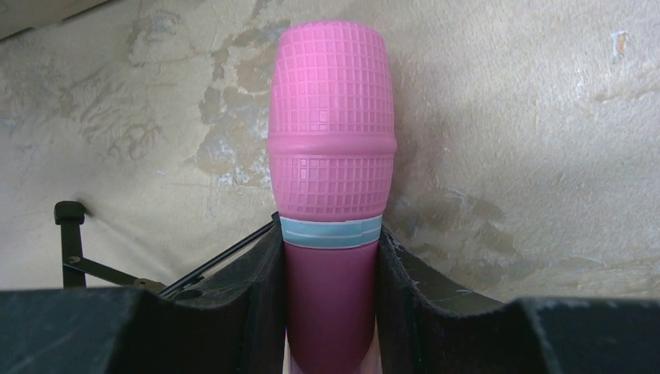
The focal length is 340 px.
the pink microphone at pixel <330, 132> depth value: 10 cm
d(the point at <346, 49>, the point at <610, 163>): 10 cm
range to the point at <126, 69>: 20 cm
the point at <610, 163> depth: 11 cm
distance camera to the point at <346, 49>: 10 cm
the point at <274, 87> depth value: 11 cm
the point at <332, 352> distance to camera: 11 cm
